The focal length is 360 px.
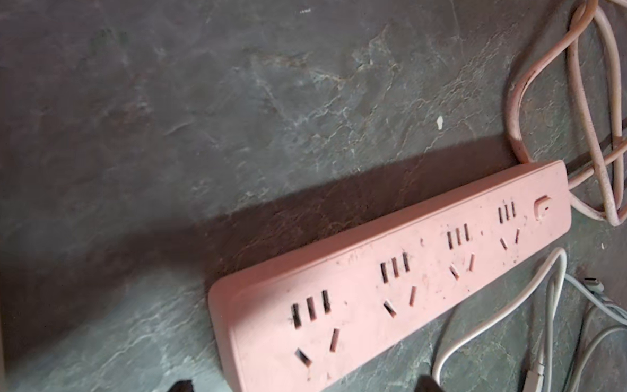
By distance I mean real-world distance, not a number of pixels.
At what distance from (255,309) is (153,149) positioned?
0.063 m

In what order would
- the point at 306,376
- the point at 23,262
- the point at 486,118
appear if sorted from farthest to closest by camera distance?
1. the point at 486,118
2. the point at 306,376
3. the point at 23,262

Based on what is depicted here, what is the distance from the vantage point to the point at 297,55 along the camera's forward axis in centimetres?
15.7

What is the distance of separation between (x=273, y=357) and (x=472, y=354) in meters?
0.158

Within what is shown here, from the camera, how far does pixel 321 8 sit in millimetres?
164

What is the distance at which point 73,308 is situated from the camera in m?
0.112

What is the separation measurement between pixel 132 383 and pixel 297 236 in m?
0.078

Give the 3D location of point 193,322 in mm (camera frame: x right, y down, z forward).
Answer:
(-45, 44, 132)

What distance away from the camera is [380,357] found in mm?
183

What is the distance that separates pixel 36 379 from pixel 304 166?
0.115m

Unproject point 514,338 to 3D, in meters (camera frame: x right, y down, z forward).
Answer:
(0.137, 0.091, 0.249)

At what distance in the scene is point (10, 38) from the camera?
103mm

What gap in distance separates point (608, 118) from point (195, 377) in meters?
0.394

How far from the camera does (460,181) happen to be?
218mm

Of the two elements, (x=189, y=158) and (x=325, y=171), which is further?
(x=325, y=171)

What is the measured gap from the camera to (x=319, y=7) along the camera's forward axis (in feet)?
0.535

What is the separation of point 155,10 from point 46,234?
0.079 metres

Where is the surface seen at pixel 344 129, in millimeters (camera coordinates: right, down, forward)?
(15, -30, 171)

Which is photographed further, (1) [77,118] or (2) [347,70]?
(2) [347,70]

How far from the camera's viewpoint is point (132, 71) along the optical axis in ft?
0.397

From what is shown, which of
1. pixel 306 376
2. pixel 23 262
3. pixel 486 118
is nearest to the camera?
pixel 23 262

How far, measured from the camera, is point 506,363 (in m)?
0.244
